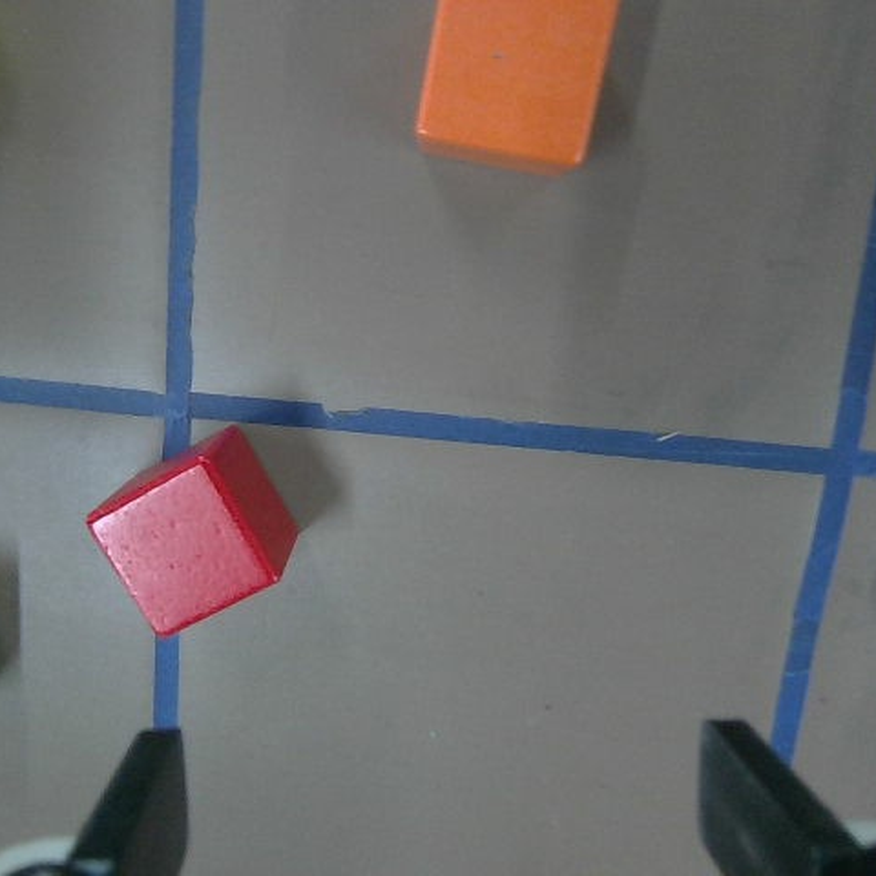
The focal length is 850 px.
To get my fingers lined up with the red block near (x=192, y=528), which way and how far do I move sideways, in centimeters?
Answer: 7.2 cm left.
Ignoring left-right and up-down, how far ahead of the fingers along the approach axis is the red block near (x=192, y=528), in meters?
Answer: Approx. 0.120 m.
